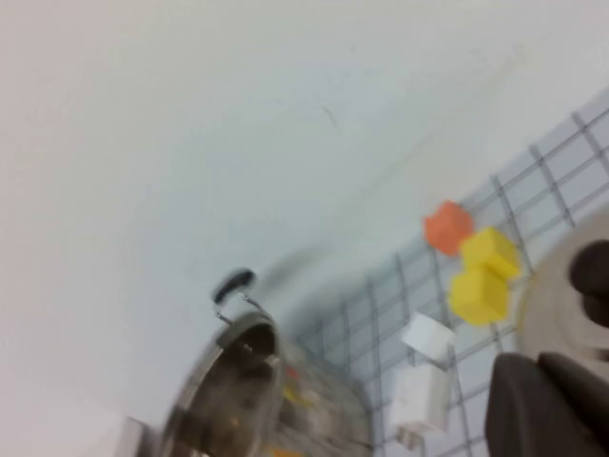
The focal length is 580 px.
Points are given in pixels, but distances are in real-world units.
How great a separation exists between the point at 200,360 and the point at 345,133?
305 millimetres

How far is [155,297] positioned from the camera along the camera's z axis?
77.9 cm

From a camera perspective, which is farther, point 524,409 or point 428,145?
point 428,145

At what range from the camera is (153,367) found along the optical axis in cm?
88.2

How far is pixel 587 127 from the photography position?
22.00 inches

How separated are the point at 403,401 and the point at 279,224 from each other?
261mm

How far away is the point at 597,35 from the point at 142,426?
89.5cm

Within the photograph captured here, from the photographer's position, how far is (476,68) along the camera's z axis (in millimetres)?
555

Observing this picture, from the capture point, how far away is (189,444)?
2.078ft

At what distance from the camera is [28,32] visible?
0.541m

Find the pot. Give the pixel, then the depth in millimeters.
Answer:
[239,389], 669 millimeters

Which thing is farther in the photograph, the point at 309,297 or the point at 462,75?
the point at 309,297

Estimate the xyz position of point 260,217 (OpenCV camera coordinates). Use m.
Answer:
(-0.050, -0.028, 0.680)

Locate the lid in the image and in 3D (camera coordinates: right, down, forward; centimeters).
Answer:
(562, 305), at (18.6, 4.6, 41.5)

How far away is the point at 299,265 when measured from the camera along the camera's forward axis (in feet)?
2.392

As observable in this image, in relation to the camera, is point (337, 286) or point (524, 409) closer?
point (524, 409)

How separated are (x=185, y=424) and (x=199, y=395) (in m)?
0.033

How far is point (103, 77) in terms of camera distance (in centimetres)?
57.0

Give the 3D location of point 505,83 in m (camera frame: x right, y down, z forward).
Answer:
(0.197, -0.153, 0.565)
